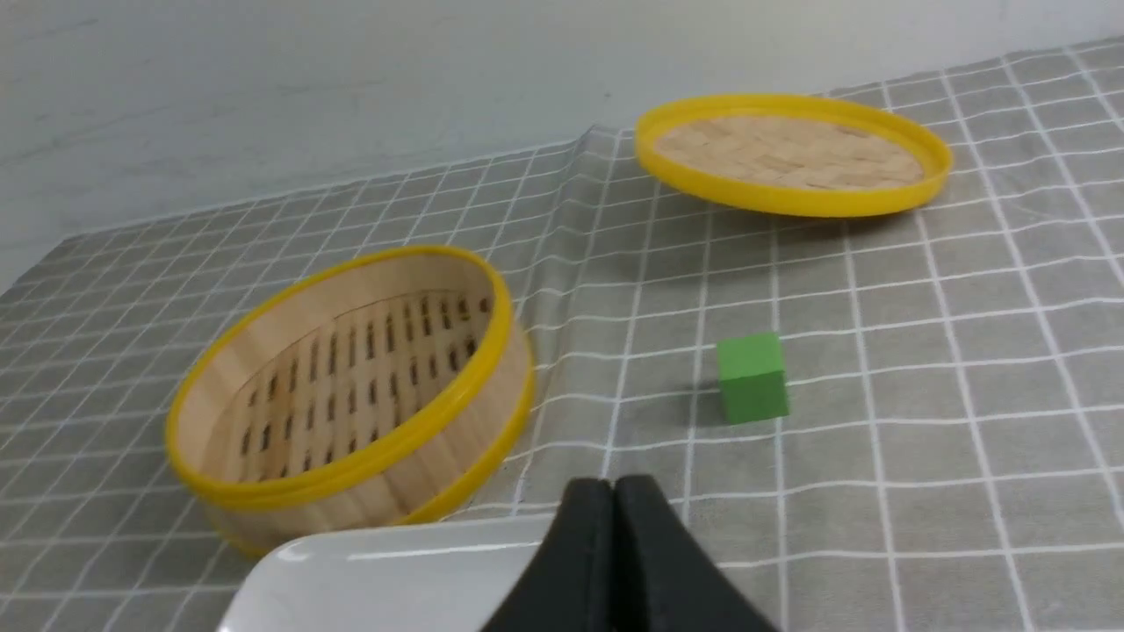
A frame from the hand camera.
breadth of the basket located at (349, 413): 0.224 m
